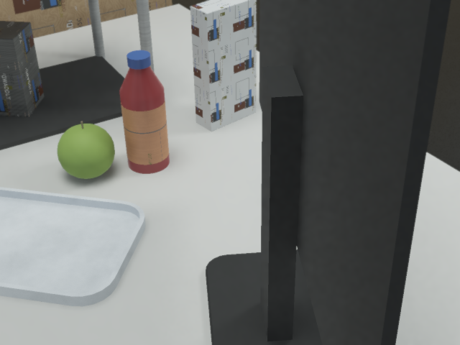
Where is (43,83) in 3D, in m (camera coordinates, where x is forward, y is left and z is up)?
(1.186, 0.312, 0.150)

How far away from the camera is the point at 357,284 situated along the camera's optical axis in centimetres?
41.6

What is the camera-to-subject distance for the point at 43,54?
130.3cm

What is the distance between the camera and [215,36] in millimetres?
982

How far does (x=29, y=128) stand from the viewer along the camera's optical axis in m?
1.061

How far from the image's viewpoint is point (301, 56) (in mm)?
555

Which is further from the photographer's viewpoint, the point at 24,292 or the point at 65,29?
the point at 65,29

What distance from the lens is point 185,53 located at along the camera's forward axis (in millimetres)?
1294

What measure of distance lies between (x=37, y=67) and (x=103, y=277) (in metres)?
0.454

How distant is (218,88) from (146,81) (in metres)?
0.155

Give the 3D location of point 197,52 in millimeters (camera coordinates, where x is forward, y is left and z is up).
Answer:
(1007, 46, 171)

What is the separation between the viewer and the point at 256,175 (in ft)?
3.149

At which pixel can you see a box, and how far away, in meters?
[223, 61], 1.012 meters

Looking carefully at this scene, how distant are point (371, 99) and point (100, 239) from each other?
21.57 inches

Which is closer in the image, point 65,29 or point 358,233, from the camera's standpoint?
point 358,233

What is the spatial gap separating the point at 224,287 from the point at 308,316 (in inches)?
3.84

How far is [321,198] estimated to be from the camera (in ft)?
1.671

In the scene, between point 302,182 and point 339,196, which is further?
point 302,182
